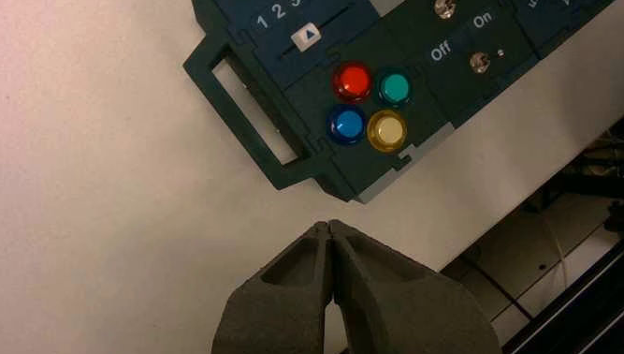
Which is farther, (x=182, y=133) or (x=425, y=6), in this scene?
(x=182, y=133)

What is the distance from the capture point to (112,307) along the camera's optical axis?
1.220ft

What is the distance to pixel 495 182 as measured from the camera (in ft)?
1.447

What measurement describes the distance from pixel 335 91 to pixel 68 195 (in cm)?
25.4

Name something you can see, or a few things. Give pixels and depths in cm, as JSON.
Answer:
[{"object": "toggle switches", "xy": [480, 62], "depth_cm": 33.0}]

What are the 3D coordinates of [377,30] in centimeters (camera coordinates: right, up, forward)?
(5.1, 11.4, 31.3)

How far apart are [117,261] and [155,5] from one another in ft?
0.779

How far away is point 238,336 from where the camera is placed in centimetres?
7.1

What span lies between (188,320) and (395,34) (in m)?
0.318

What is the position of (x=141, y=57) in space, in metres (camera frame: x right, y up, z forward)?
(-0.154, 0.109, 0.360)

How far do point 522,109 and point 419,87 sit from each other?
18.3 cm

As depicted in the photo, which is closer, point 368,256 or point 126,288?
point 368,256

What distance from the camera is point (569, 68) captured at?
0.448 m

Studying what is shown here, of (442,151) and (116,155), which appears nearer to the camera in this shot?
(116,155)

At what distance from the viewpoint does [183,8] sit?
364 mm

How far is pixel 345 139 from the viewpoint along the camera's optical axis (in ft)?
1.013

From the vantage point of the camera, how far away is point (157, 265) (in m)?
0.377

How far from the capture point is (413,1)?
31.8 centimetres
